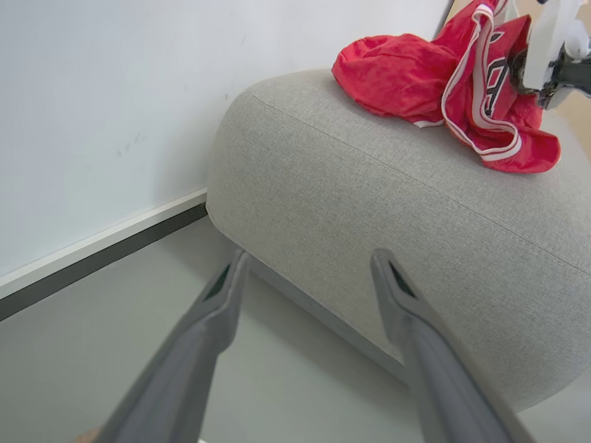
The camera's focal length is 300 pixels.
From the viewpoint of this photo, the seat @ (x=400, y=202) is 326 millimeters away.
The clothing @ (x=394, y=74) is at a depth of 338 millimeters.
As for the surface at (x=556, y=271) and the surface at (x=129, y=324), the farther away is the surface at (x=129, y=324).
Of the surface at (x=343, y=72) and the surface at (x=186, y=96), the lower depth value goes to the surface at (x=343, y=72).
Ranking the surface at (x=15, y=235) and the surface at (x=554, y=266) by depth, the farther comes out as the surface at (x=15, y=235).
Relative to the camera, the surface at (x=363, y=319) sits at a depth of 409 millimeters.
